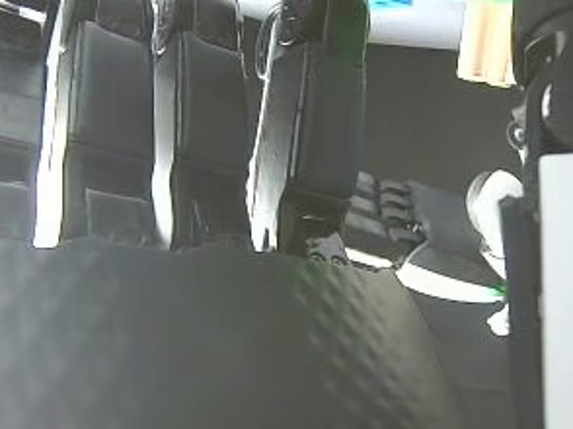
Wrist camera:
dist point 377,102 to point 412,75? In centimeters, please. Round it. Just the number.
6

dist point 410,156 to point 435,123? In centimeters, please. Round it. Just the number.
5

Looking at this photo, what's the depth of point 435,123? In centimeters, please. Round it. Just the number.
83

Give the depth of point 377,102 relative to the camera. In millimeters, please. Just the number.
842

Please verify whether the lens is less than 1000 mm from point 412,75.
yes

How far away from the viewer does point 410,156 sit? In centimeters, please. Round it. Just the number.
86

